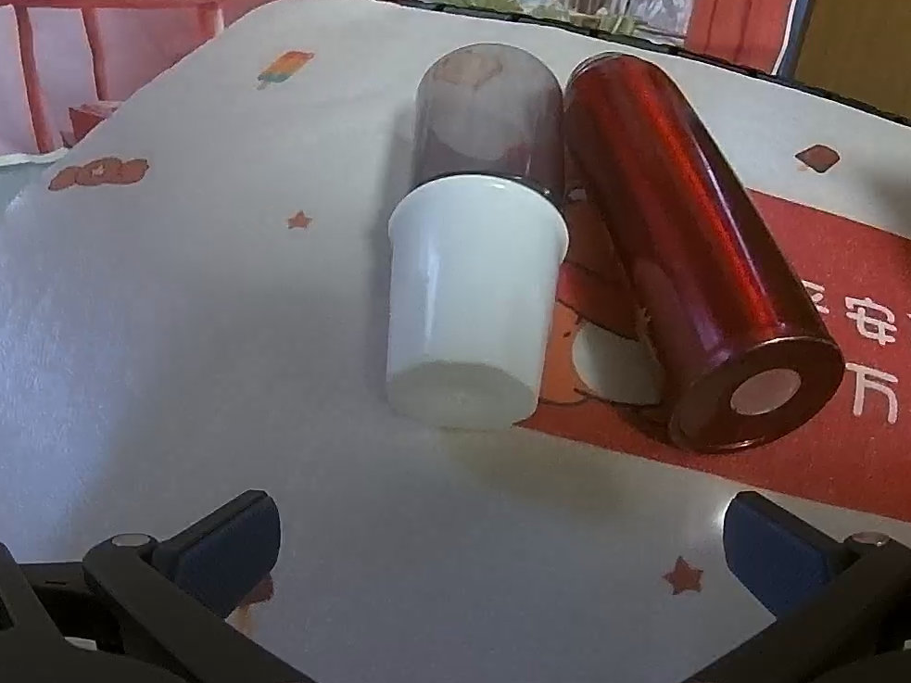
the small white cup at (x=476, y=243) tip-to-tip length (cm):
8.1
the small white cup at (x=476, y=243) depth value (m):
0.208
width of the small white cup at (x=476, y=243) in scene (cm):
5.1
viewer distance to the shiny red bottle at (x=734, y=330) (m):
0.195
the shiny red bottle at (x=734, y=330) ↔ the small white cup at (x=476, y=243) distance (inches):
3.2
